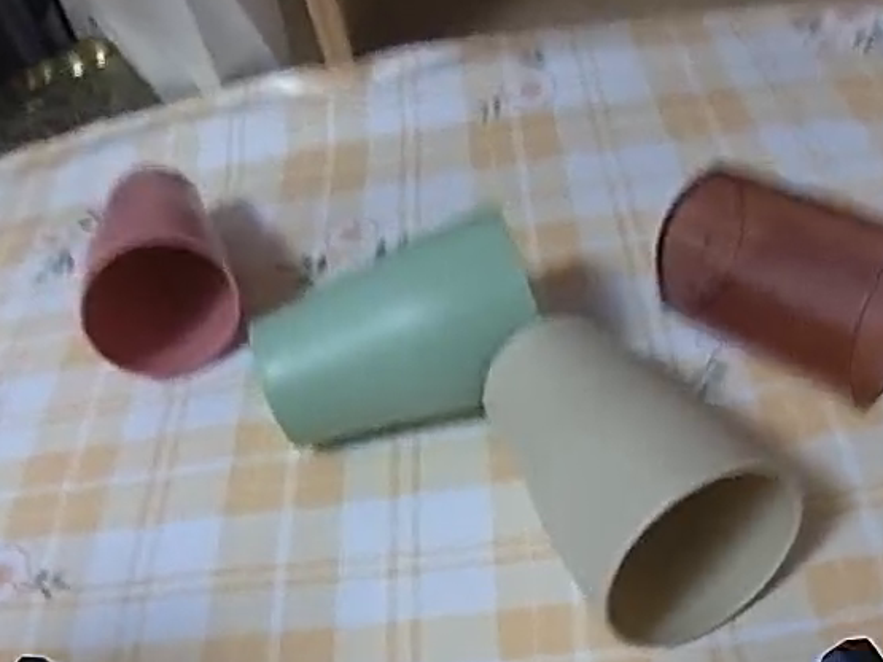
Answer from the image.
<question>Would shoving the beige cup at (653, 500) rightward bring it closer to the middle of the picture?</question>
<answer>No.</answer>
<question>Which side edge of the image is the green cup at (398, 349) not nearer to than the brown translucent cup at (796, 285), left or right?</question>
<answer>Right.</answer>
<question>In a pixel editor, which arrow, left or right, would you hold to drag a marker placed on the brown translucent cup at (796, 285) over to the beige cup at (653, 500)?</question>
<answer>Left.</answer>
